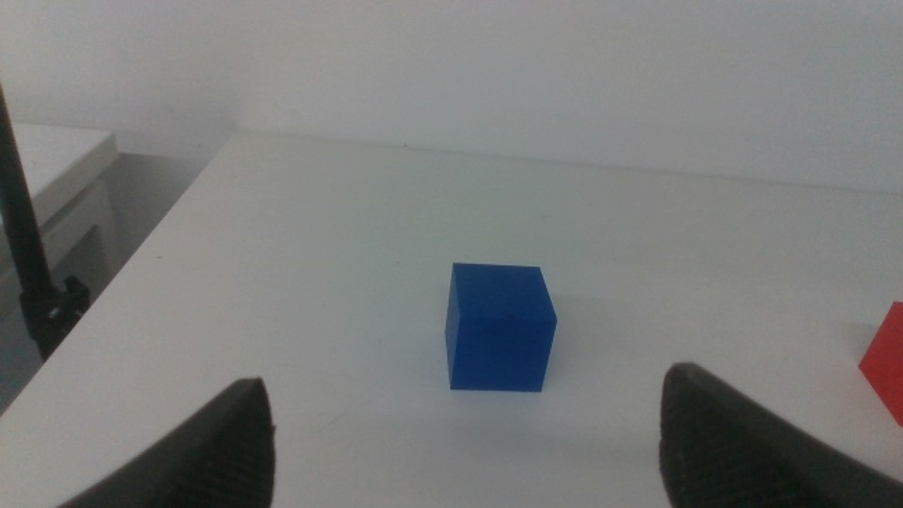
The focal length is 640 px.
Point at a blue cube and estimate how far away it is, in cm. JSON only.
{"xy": [500, 323], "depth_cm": 31.6}
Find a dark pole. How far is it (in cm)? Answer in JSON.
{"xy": [54, 308], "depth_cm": 46.0}
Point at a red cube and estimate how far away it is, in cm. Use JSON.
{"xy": [882, 360], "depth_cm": 36.7}
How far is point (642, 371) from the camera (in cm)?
37.2
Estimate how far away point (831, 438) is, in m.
0.337
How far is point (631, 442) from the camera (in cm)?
32.4
